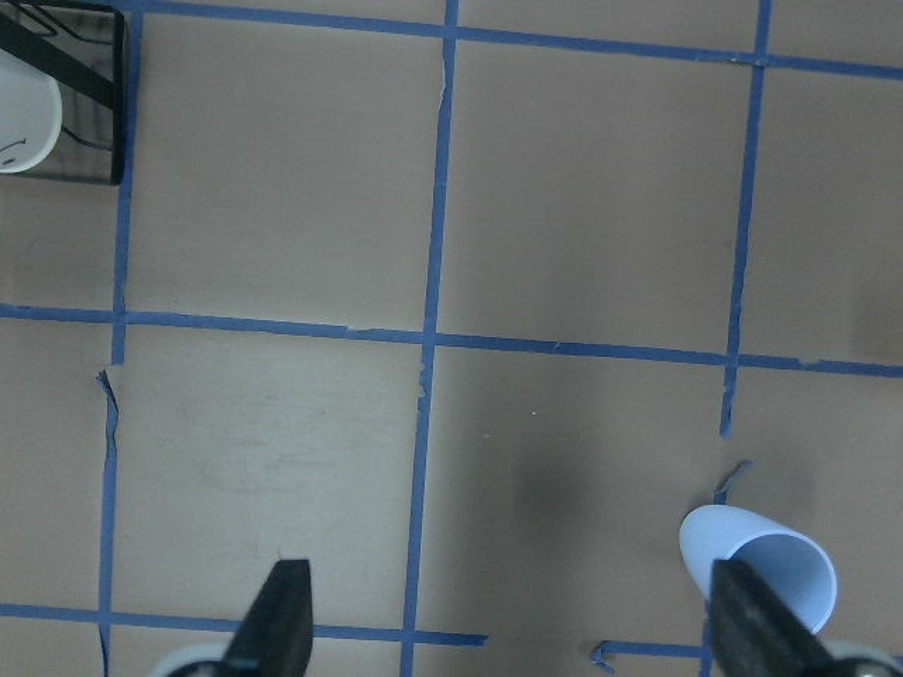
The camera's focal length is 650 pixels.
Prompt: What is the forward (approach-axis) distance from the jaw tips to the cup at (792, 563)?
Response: 30.5 centimeters

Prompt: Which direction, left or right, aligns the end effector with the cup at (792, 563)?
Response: right

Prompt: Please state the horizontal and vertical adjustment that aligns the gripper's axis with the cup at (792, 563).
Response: 23.5 centimeters to the right and 13.9 centimeters down

